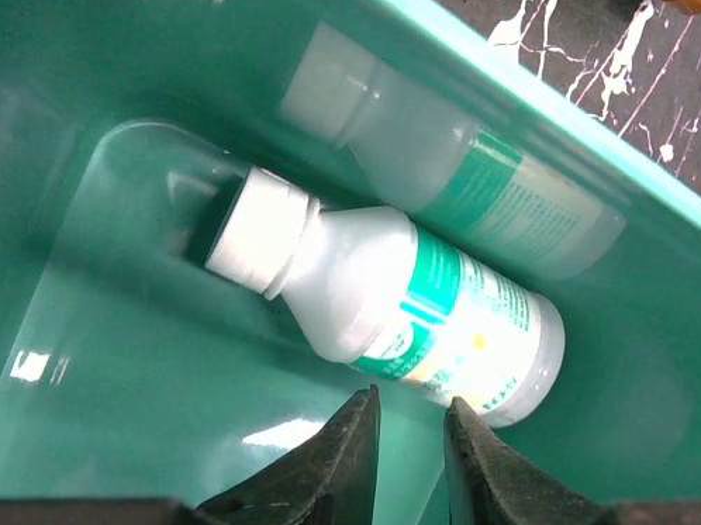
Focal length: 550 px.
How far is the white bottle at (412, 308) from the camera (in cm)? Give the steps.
Real span ~ 9.7 cm
Edges: (226, 221), (555, 375)
Span in the image = sqrt((555 - 226)**2 + (375 - 221)**2) = 363 px
Distance = focal length * real span / span in the image = 550 * 9.7 / 363 = 14.7 cm
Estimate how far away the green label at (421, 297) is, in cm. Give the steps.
Real span ~ 3.9 cm
Edges: (384, 376), (446, 245)
Span in the image = sqrt((446 - 384)**2 + (376 - 245)**2) = 145 px
Distance = focal length * real span / span in the image = 550 * 3.9 / 145 = 14.8 cm
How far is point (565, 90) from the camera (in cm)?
19.4
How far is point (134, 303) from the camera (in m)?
0.158
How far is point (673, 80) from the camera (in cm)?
21.1
